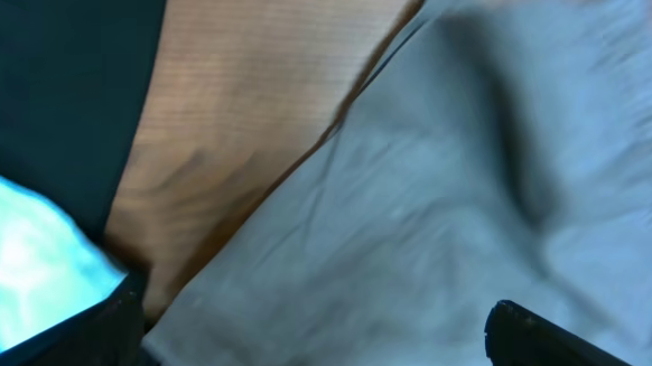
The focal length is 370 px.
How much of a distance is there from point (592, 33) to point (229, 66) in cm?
18.4

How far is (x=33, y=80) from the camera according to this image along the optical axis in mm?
168

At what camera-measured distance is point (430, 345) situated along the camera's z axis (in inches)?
7.85

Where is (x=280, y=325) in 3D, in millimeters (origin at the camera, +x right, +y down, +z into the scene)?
(-25, 78, 197)

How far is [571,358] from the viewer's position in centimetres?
6.6

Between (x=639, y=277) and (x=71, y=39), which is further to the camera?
(x=639, y=277)

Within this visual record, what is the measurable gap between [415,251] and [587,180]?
0.319ft

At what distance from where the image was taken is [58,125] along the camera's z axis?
0.174 m

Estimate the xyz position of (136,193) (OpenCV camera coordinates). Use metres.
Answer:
(-0.100, 0.005, 0.189)

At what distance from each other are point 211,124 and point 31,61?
0.285ft

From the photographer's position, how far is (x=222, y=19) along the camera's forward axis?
0.182 m

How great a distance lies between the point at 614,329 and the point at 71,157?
0.300 meters

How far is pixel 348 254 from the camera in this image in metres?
0.194

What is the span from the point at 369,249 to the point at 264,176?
0.067m

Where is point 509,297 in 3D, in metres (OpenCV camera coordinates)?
(0.099, 0.062, 0.197)

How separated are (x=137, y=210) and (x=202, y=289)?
0.054m

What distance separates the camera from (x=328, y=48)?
0.184 metres

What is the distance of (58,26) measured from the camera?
168 mm

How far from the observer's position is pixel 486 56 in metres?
0.185

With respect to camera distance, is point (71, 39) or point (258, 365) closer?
point (71, 39)
